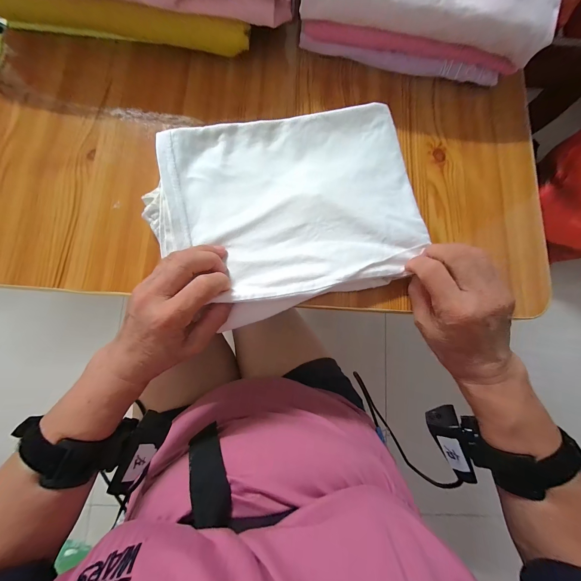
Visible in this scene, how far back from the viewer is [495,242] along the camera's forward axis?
26.8 cm

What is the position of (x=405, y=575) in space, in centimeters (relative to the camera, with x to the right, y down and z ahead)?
(7.2, 17.9, 15.8)

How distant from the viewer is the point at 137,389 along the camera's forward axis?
0.228 meters

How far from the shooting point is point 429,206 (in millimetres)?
276

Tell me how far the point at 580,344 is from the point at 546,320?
0.446 feet

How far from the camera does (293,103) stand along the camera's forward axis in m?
0.295

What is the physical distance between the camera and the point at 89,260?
0.246 meters

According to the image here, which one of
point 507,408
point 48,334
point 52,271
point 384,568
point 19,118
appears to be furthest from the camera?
point 48,334

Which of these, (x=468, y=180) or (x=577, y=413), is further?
(x=577, y=413)

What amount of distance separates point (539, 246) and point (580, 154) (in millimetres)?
606

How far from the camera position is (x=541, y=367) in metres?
1.024

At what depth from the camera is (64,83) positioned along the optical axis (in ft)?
0.918

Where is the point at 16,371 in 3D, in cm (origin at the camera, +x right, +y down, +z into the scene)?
(-135.4, 40.2, 124.4)

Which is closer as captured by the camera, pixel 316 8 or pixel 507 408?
pixel 507 408

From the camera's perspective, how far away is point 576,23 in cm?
75.8

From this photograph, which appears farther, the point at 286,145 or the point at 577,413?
the point at 577,413

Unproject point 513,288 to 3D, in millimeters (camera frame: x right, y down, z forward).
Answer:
(230, -3, 259)

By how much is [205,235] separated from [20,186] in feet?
0.639

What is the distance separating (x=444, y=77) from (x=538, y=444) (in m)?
0.392

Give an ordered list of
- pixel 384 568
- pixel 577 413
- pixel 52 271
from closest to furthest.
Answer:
pixel 384 568
pixel 52 271
pixel 577 413

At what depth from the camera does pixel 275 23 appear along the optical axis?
27.0cm

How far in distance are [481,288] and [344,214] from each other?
132mm

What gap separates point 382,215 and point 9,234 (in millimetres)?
370
